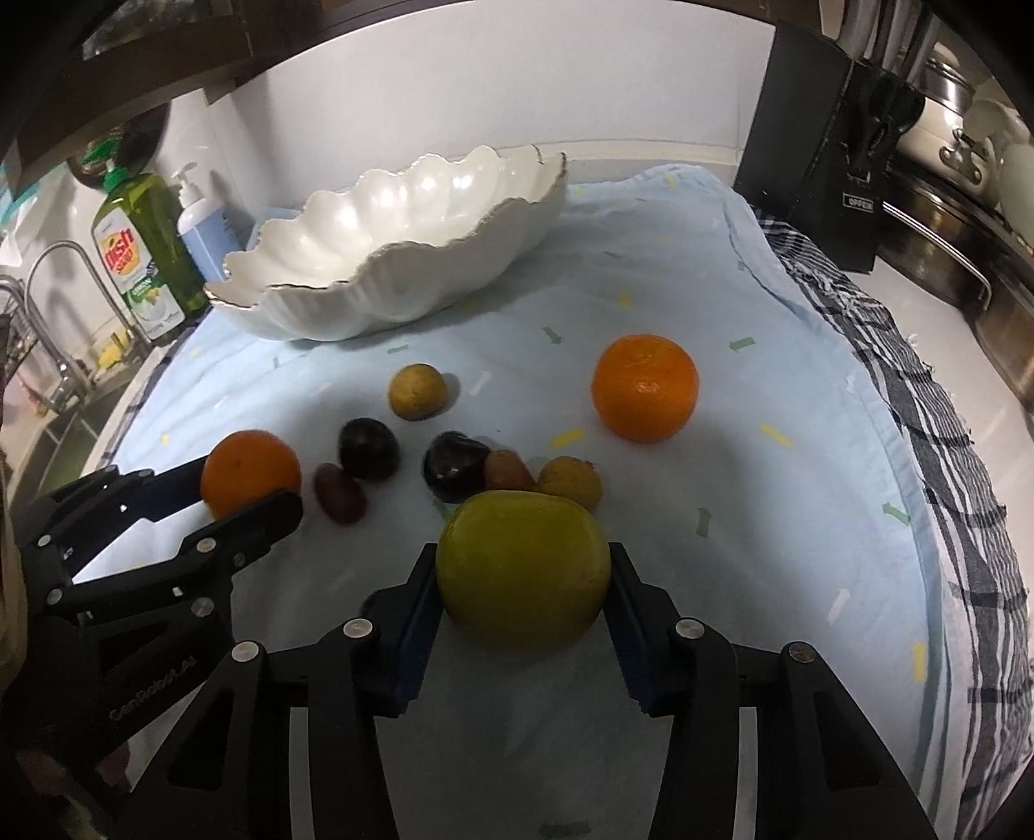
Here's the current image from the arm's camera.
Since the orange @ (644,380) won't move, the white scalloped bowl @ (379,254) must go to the right in the image to meet it.
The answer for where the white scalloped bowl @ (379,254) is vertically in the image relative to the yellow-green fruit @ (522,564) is up.
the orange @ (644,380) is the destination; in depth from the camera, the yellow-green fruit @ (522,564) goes farther
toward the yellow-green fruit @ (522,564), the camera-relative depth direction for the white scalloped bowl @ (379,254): closer
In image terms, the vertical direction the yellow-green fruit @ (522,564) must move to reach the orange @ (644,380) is up.
